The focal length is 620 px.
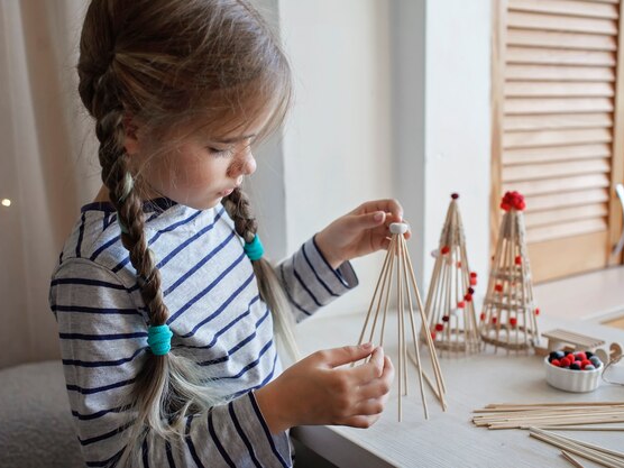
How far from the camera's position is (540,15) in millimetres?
1273

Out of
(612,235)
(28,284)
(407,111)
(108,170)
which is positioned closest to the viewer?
(108,170)

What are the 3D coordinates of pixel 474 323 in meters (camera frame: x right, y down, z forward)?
(0.25, 0.14, 0.94)

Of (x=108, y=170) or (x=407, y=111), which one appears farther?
(x=407, y=111)

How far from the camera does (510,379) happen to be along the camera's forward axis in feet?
2.79

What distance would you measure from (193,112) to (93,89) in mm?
121

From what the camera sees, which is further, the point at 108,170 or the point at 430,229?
the point at 430,229

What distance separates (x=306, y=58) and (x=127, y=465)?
68 centimetres

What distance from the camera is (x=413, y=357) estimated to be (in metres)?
0.94

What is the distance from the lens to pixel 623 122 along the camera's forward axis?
1404 millimetres

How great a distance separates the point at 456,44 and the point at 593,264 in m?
0.66

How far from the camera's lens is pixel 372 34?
1.10 m

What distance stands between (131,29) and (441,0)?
638mm

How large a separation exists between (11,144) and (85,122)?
0.12 metres

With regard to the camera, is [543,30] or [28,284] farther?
[543,30]

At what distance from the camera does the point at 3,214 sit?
93 cm

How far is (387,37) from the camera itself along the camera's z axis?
112 centimetres

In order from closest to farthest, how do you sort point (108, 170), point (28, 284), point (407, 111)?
1. point (108, 170)
2. point (28, 284)
3. point (407, 111)

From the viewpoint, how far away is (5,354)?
3.18 feet

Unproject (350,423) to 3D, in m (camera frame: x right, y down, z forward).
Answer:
(0.04, 0.20, 0.64)

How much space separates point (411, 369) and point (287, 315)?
0.20 metres

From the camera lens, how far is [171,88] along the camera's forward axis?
63 cm

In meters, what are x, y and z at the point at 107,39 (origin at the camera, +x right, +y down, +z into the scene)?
(-0.21, -0.20, 0.64)
